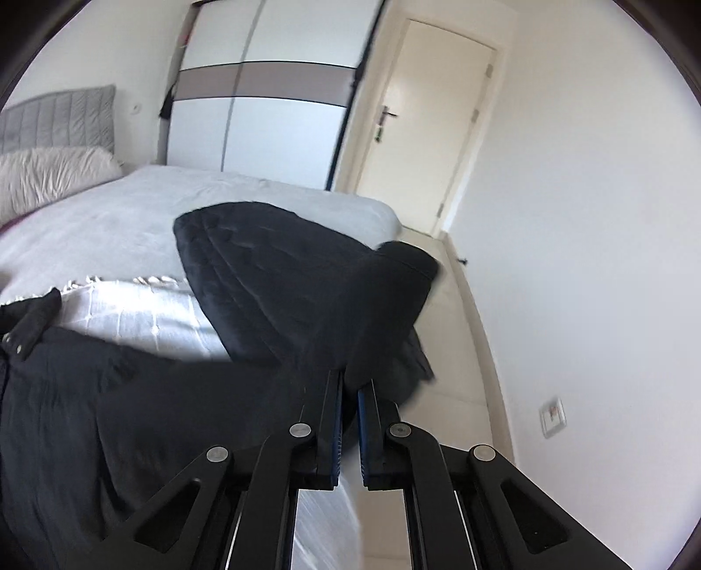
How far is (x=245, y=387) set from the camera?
0.27m

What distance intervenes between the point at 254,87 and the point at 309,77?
1.305 feet

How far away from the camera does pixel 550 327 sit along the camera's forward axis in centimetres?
84.4

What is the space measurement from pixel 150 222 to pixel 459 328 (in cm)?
146.9

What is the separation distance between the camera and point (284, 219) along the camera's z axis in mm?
538

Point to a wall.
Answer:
[591,262]

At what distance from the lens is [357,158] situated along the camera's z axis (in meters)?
2.03

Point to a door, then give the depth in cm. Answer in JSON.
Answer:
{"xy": [420, 122], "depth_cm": 182.1}

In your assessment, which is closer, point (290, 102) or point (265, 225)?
point (265, 225)

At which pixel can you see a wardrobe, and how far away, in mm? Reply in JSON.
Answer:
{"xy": [262, 105], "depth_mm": 1418}

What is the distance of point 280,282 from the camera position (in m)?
0.40

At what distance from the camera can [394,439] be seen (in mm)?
74

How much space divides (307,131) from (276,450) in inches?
77.21

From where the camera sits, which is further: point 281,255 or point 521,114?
point 521,114

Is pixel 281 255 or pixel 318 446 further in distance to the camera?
pixel 281 255

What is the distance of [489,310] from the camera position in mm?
1338

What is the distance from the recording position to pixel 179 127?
4.837 feet

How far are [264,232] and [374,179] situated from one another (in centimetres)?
197.8

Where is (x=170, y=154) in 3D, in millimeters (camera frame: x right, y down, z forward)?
(-1528, -1287, 1600)

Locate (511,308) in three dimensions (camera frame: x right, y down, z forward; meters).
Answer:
(0.766, 0.001, 1.148)
